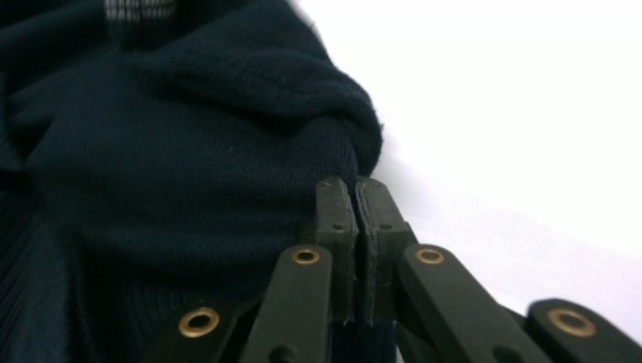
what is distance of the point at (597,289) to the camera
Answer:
4.9 inches.
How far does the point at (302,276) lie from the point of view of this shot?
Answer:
2.6 inches.
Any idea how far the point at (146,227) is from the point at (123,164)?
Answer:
1.1 inches.
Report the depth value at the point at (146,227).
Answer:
5.3 inches.
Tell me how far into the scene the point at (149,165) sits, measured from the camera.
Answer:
5.2 inches.
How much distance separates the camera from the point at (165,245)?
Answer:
4.9 inches.
